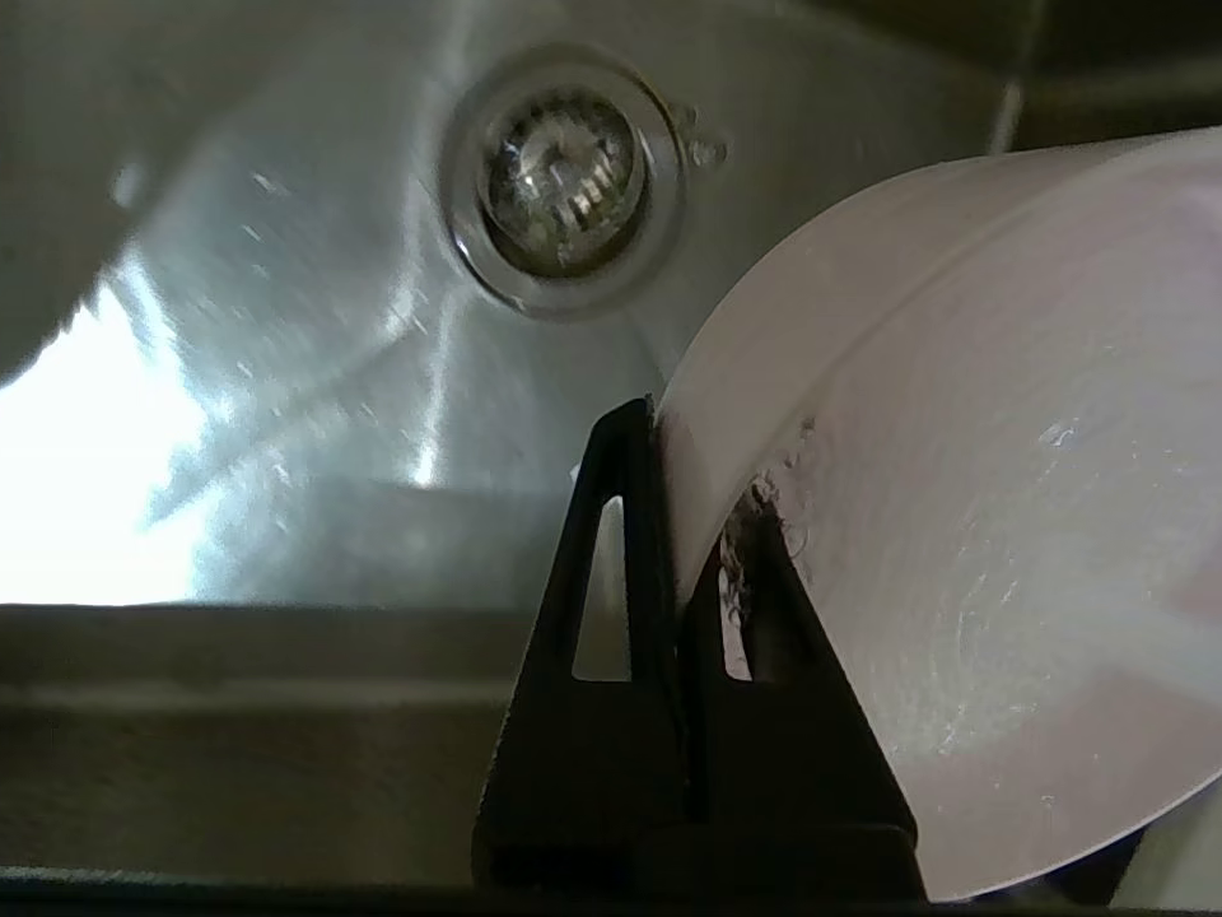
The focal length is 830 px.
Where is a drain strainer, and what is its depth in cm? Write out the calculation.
Location: (563, 150)
Edges: (517, 64), (606, 301)
Span in the image = √((606 - 517)² + (301 - 64)²) = 253 px
True span ≈ 11.0 cm
Distance = focal length × true span / span in the image = 830 × 11.0 / 253 = 36.1 cm
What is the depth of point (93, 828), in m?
0.317
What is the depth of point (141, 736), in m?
0.360
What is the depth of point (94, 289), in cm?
31.9
